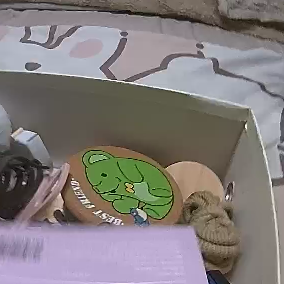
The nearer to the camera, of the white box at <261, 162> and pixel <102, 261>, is pixel <102, 261>.
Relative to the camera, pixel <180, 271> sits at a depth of 4.1 inches.
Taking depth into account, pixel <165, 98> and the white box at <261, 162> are 3.5 inches apart.
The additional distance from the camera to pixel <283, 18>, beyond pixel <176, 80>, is 6.5 inches.
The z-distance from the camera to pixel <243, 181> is 9.0 inches.
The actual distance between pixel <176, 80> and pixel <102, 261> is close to 14.2 inches.
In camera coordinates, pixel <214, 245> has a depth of 7.2 inches.
